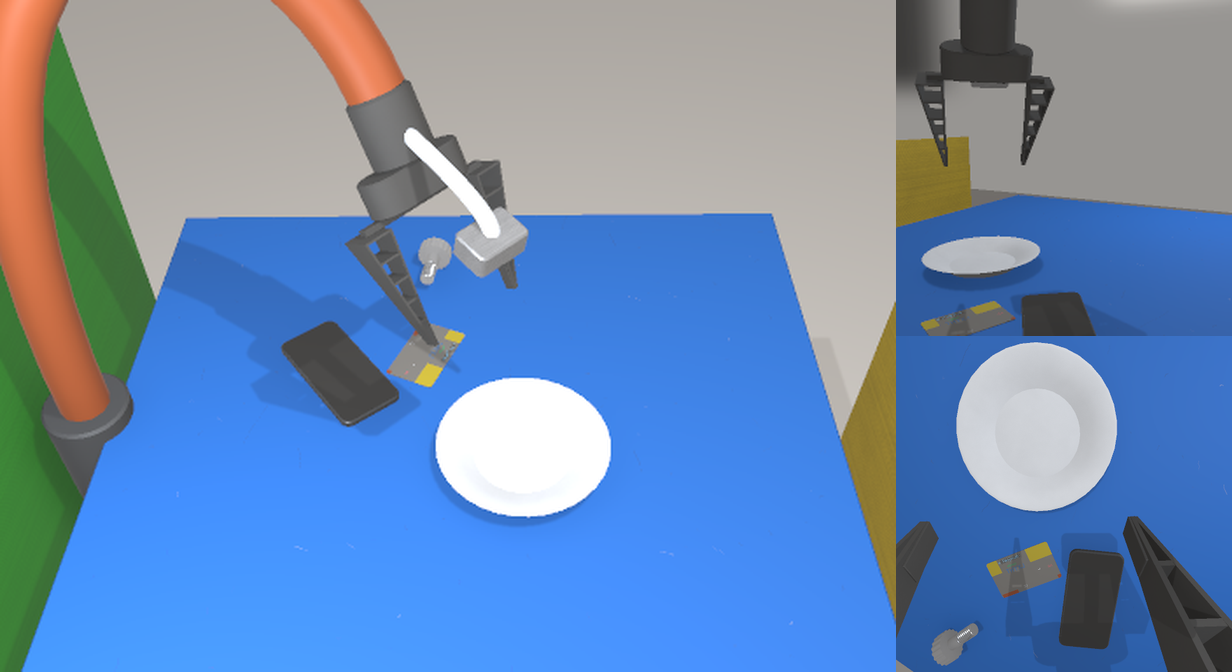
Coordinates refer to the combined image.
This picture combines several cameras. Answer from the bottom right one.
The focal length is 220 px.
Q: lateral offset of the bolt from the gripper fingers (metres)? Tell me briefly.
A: 0.119 metres left, approximately.
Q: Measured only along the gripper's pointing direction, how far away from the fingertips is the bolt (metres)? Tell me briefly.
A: Roughly 0.021 metres ahead of the tips.
